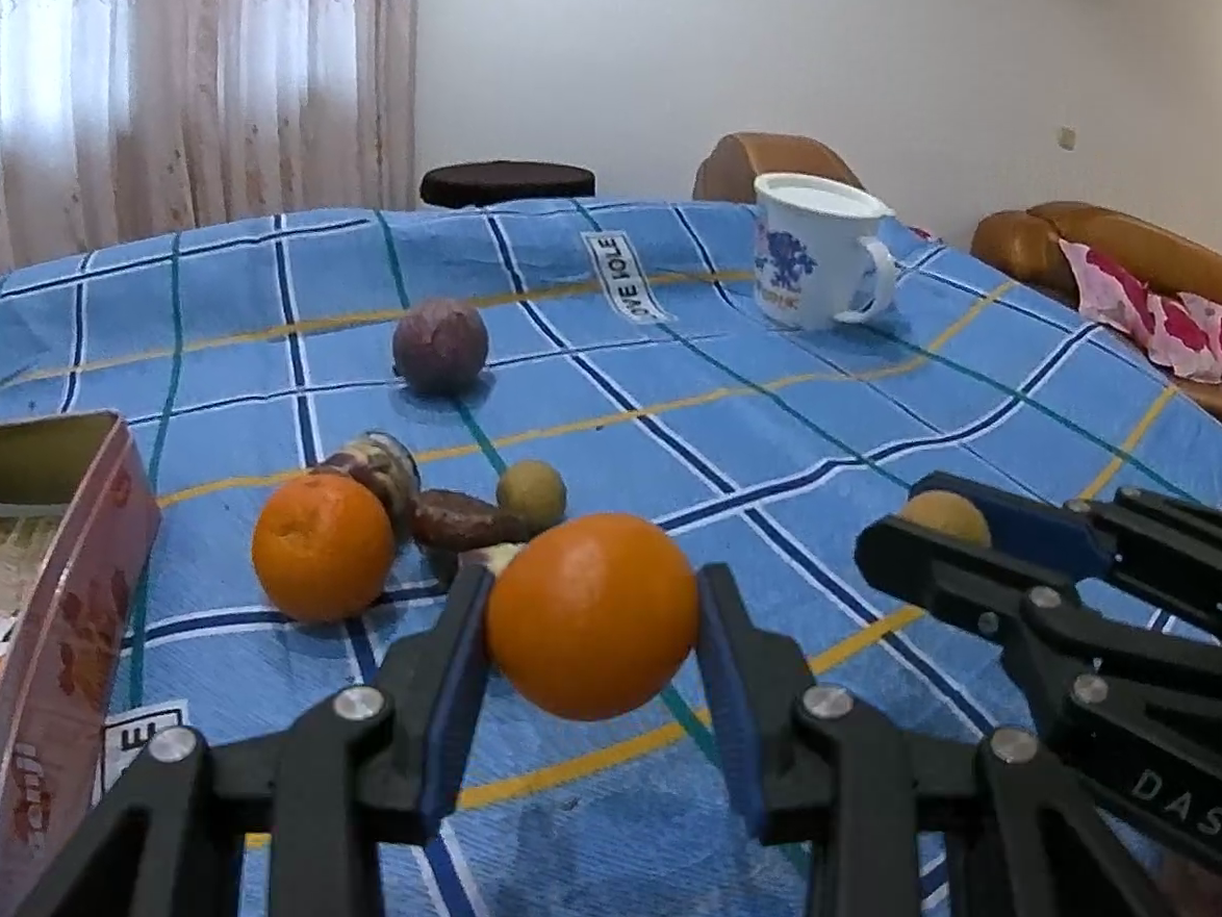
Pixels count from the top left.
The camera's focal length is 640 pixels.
Which half of the frame is the better place to drop a tool that must not touch the part of the pink tin box at pixel (x=77, y=604), left or right? Right
Suppose the image is cut in two down the middle and only the right piece is saved. Is the part of the pink tin box at pixel (x=77, y=604) in the saved piece? No
